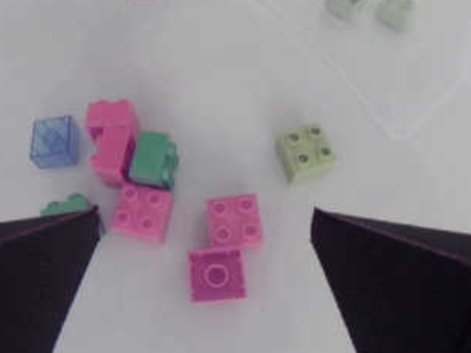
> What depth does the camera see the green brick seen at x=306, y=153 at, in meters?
0.219 m or so.
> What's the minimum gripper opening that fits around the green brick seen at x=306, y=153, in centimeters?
I'd put it at 3.4 cm.
